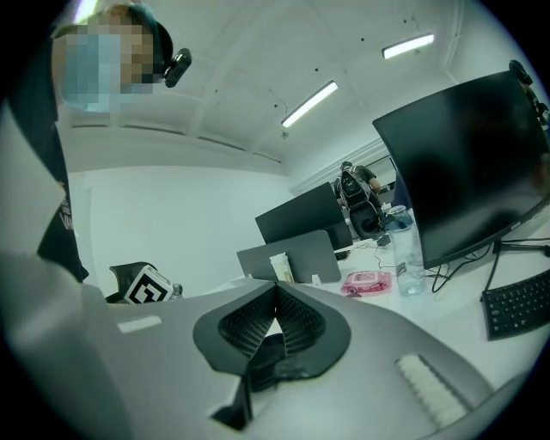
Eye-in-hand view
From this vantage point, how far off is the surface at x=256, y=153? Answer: approximately 3.38 m
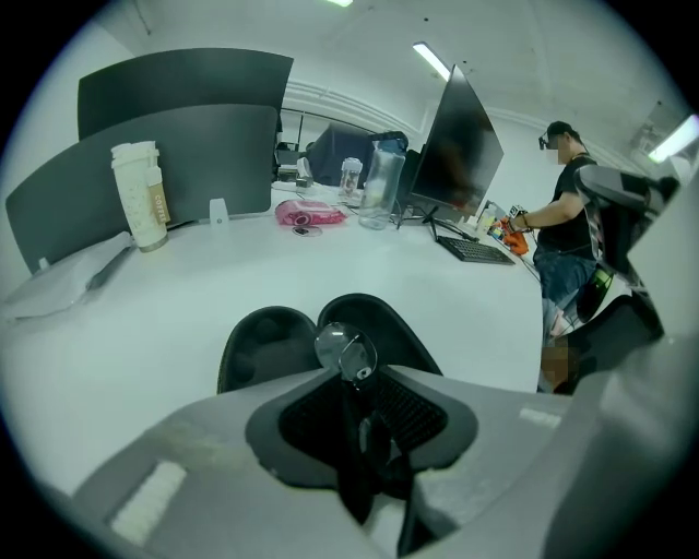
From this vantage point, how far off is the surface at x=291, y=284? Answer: approximately 0.21 m
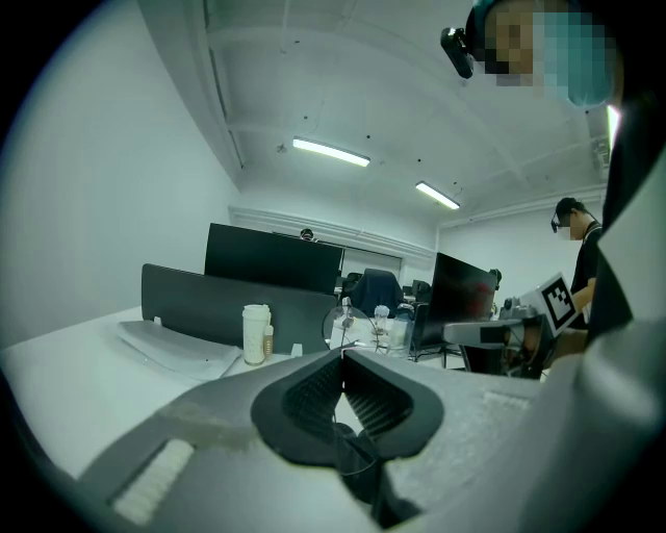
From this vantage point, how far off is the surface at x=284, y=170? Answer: approximately 3.09 m
